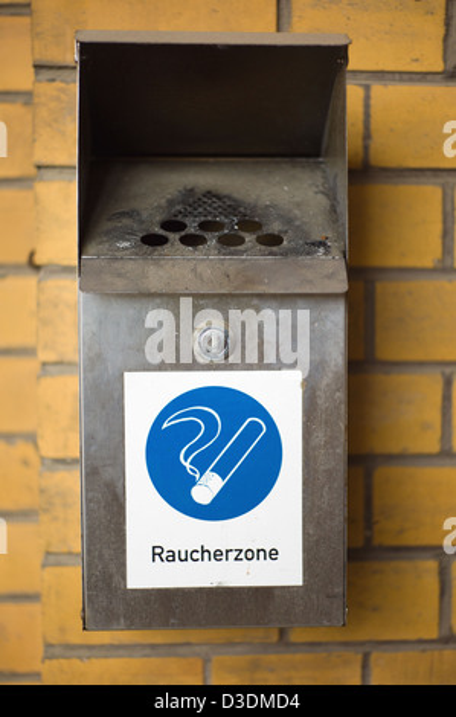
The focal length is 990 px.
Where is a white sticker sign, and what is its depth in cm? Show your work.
Pixel: (214, 478)
Edges: (212, 585), (214, 372)
Apparent size = sqrt((214 - 212)**2 + (585 - 372)**2) = 213 px
True size ~ 18.7 cm
Depth = focal length * true size / apparent size = 990 * 18.7 / 213 = 86.9 cm
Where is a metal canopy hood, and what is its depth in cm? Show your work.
Pixel: (211, 163)
Edges: (80, 136), (345, 191)
Apparent size = sqrt((345 - 80)**2 + (191 - 136)**2) = 271 px
True size ~ 24.9 cm
Depth = focal length * true size / apparent size = 990 * 24.9 / 271 = 91.0 cm
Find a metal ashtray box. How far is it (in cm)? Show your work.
Pixel: (214, 330)
Edges: (209, 37), (214, 623)
Apparent size = sqrt((214 - 209)**2 + (623 - 37)**2) = 586 px
True size ~ 51.9 cm
Depth = focal length * true size / apparent size = 990 * 51.9 / 586 = 87.7 cm
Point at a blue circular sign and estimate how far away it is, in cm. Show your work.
Pixel: (214, 453)
Edges: (147, 461), (281, 446)
Apparent size = sqrt((281 - 147)**2 + (461 - 446)**2) = 135 px
True size ~ 11.9 cm
Depth = focal length * true size / apparent size = 990 * 11.9 / 135 = 87.3 cm
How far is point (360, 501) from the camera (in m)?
1.06
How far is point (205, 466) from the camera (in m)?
0.87
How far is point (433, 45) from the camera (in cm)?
103.7
